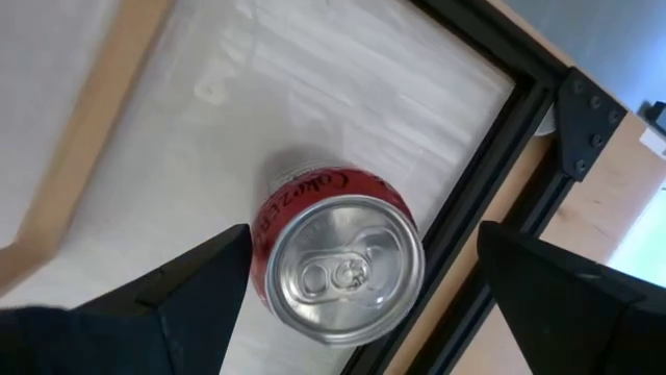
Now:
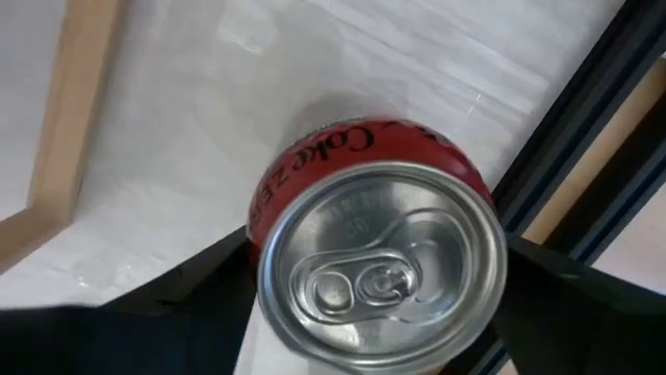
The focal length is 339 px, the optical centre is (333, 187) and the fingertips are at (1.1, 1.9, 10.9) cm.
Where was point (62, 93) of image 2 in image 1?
[72, 142]
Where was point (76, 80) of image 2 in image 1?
[87, 132]
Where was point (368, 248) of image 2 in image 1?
[339, 249]
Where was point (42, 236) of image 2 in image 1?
[23, 273]
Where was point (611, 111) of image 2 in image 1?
[508, 168]
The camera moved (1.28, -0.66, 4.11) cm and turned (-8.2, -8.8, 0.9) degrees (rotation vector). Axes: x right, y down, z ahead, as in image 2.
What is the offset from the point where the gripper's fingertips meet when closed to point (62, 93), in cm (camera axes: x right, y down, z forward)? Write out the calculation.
Same point in image 1: (72, 142)
Lens distortion: small
Corrected for the turn = (72, 142) rotated by (8.2, 8.8, -0.9) degrees = (140, 102)
Disparity in x = 140 - 62 = 78 px
Pixels from centre = 140 - 333 = -193 px
Depth = (focal length · move right - pixels from centre · move ahead) / disparity = (339 · 1.28 - (-193) · 4.11) / 78 = (433.92 - (-793.23)) / 78 = 1227.15 / 78 = 15.7 cm
Right of the camera ≈ -12.7 cm
Down from the camera ≈ -4.4 cm
Offset = (right, down, depth) - fingertips = (-12.7, -4.4, 15.7) - (1.1, 1.9, 10.9) = (-13.8, -6.3, 4.8) cm
Between the fingers? no
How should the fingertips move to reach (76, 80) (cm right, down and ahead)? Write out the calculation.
Same point in image 1: (87, 132)
Lens distortion: small
Corrected for the turn = (87, 132) rotated by (8.2, 8.8, -0.9) degrees = (152, 92)
Disparity in x = 152 - 76 = 76 px
Pixels from centre = 152 - 333 = -181 px
Depth = (focal length · move right - pixels from centre · move ahead) / disparity = (339 · 1.28 - (-181) · 4.11) / 76 = (433.92 - (-743.91)) / 76 = 1177.83 / 76 = 15.5 cm
Right of the camera = (x - centre x) · depth / focal length = (76 - 333) · 15.5 / 339 = -11.8 cm
Down from the camera = (y - centre y) · depth / focal length = (80 - 187) · 15.5 / 339 = -4.9 cm
Offset = (right, down, depth) - fingertips = (-11.8, -4.9, 15.5) - (1.1, 1.9, 10.9) = (-12.9, -6.8, 4.6) cm
Between the fingers? no
